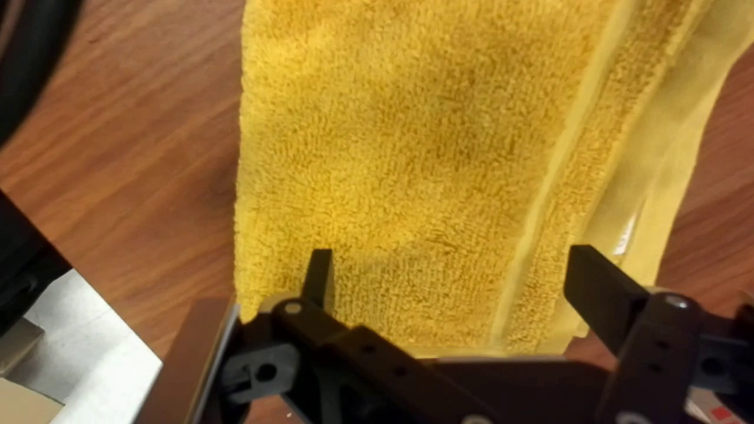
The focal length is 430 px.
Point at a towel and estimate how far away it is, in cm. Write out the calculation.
Location: (440, 113)
Edges: (238, 178), (672, 178)
Span in pixels = 672 - 238 = 434 px
True span ≈ 17.7 cm
Distance = focal length × true span / span in pixels = 430 × 17.7 / 434 = 17.5 cm
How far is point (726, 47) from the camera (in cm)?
16.0
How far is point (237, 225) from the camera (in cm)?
17.5
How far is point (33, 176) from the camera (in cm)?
17.1
